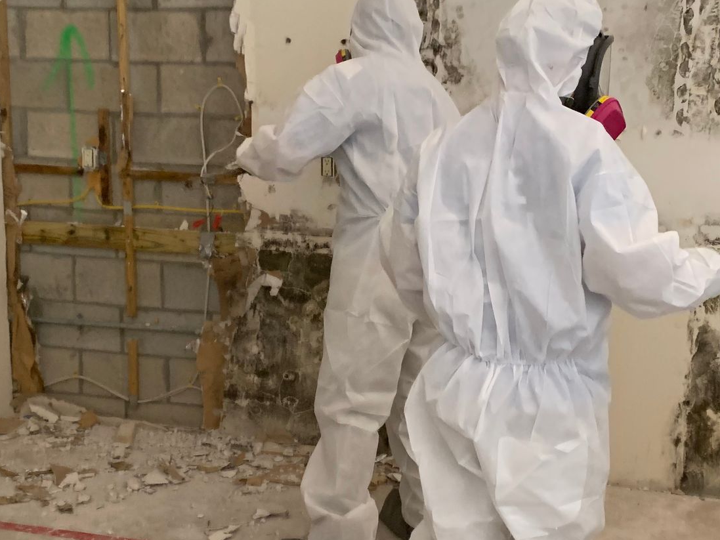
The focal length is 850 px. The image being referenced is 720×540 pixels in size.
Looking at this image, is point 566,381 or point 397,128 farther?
point 397,128

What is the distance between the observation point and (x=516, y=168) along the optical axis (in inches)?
60.7

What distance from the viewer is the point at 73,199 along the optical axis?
3400 mm

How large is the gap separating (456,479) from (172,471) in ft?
5.41

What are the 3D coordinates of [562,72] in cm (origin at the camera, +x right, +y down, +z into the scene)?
(37, -36, 156)

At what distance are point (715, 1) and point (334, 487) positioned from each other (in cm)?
190

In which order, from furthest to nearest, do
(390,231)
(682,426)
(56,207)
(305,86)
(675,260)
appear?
(56,207)
(682,426)
(305,86)
(390,231)
(675,260)

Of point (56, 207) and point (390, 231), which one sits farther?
point (56, 207)

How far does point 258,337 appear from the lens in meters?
3.24

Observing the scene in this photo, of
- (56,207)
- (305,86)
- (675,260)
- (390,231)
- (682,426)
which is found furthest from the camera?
(56,207)

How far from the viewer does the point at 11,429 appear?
3.33m

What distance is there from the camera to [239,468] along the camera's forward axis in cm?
306

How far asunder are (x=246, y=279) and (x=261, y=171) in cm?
92

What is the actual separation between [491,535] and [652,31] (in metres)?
1.83

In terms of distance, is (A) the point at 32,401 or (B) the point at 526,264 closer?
(B) the point at 526,264

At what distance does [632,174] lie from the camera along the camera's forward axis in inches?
58.8

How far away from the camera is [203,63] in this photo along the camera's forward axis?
3.20 meters

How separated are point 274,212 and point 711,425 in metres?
1.72

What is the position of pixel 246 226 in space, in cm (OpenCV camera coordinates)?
(-42, -16, 318)

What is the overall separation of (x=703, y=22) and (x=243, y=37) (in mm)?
1546

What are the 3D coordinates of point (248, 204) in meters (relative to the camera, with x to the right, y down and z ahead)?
(-0.41, -0.24, 3.16)

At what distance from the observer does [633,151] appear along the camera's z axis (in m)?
2.79

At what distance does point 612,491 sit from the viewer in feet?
9.56
